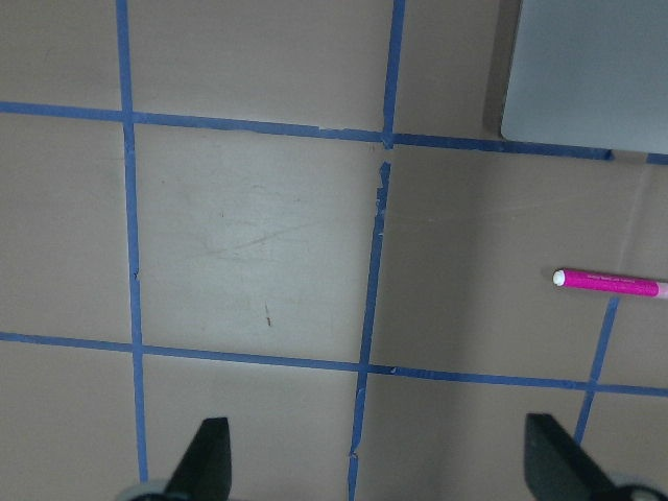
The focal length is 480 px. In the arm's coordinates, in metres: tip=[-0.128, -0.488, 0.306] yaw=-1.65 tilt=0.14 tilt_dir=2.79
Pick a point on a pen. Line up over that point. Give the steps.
Pen: pixel (611, 283)
Where the gripper would land: (363, 230)
Gap right in the image ≈ 0.237 m
Gap up in the image ≈ -0.052 m
Image right, in the arm's axes = (cos(yaw), sin(yaw)) = (cos(-1.65), sin(-1.65)) = (-0.079, -0.997)
Image up, in the arm's axes = (-sin(yaw), cos(yaw)) = (0.997, -0.079)
Move = gap right · image right + gap up · image up = 0.237 · (-0.079, -0.997) + (-0.052) · (0.997, -0.079) = (-0.071, -0.232) m
Target = tip + move = (-0.128, -0.488) + (-0.071, -0.232) = (-0.199, -0.720) m
Length of the move = √((-0.071)² + (-0.232)²) = 0.243 m
Lined up to begin with (within 0.02 m)? 0.243 ≥ 0.02, so no
